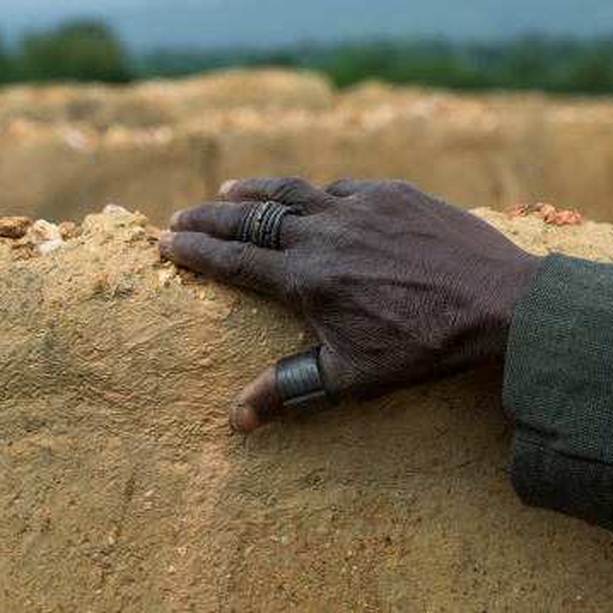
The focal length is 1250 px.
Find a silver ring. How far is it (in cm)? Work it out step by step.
Position in the image: (303, 385)
Edges: (294, 356), (311, 414)
Size in pixels = √((311 − 294)² + (414 − 356)²) = 60 px
True size ≈ 2.7 cm
Depth = focal length × true size / size in pixels = 1250 × 2.7 / 60 = 56.2 cm
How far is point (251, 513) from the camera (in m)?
0.587
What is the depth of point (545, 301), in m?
0.520
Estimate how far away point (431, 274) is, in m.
0.547
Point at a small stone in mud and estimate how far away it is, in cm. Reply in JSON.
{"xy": [4, 227], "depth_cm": 61.0}
